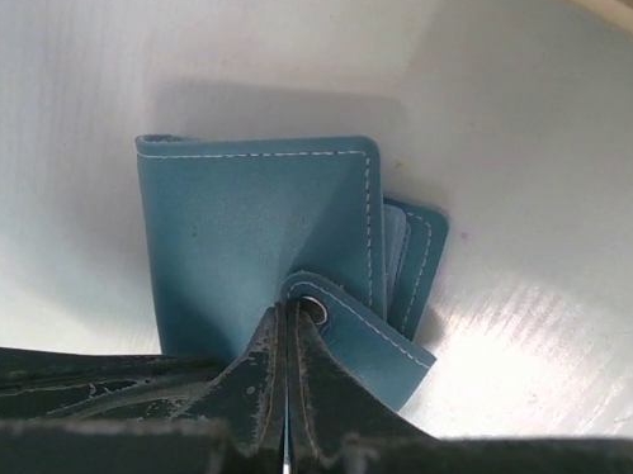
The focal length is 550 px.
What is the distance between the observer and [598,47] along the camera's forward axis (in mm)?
99

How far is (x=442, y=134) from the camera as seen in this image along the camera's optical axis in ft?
0.38

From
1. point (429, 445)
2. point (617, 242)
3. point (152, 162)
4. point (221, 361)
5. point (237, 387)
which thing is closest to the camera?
point (429, 445)

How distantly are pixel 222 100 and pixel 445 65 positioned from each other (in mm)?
51

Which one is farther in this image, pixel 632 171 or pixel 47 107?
pixel 47 107

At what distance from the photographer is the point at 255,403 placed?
0.08m

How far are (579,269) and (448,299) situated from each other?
0.03m

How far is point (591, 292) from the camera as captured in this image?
118 millimetres

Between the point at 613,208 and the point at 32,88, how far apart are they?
143 millimetres

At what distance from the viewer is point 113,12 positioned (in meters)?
0.13

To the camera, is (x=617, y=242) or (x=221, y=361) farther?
(x=221, y=361)

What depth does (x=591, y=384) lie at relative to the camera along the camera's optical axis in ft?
0.42

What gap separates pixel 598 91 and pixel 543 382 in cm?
6.8

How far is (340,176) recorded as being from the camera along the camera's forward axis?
0.12m

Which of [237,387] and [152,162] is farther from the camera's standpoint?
[152,162]

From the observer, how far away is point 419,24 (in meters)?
0.11

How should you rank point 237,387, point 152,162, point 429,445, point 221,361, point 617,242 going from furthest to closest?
1. point 221,361
2. point 152,162
3. point 617,242
4. point 237,387
5. point 429,445

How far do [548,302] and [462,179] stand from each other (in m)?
0.03

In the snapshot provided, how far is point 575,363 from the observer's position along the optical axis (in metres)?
0.13

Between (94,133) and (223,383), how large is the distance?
86mm

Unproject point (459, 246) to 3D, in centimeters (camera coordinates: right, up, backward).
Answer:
(3.2, -0.2, -12.4)

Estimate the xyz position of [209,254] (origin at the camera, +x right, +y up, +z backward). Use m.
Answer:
(-0.028, -0.005, -0.144)

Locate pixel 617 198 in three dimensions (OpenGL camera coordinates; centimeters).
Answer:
(5.8, 0.7, -10.8)
